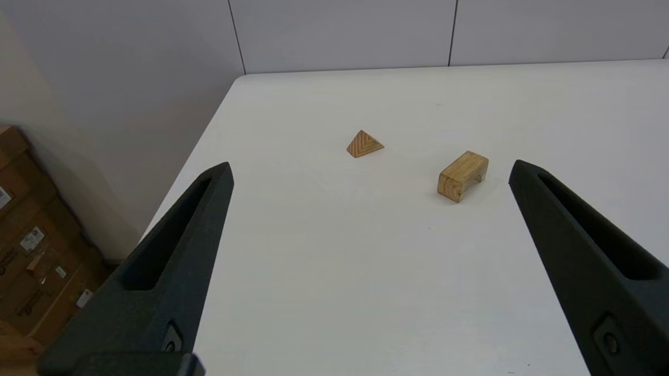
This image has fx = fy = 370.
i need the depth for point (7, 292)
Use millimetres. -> 908
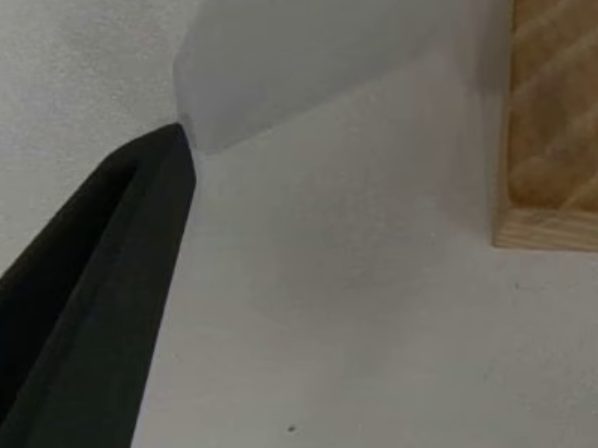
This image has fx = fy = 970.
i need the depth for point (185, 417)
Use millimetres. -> 169
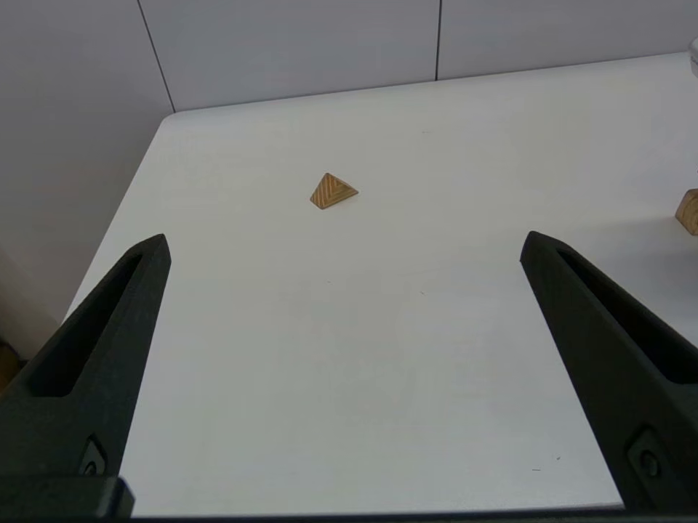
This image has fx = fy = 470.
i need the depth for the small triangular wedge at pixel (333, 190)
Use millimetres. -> 497
